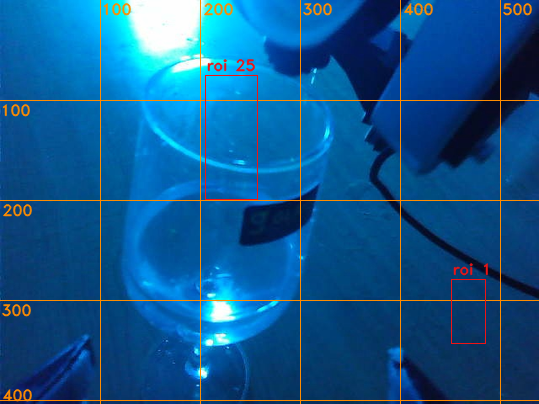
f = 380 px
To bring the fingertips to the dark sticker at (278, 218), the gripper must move one centimetre right, two centimetres up and three centimetres forward.
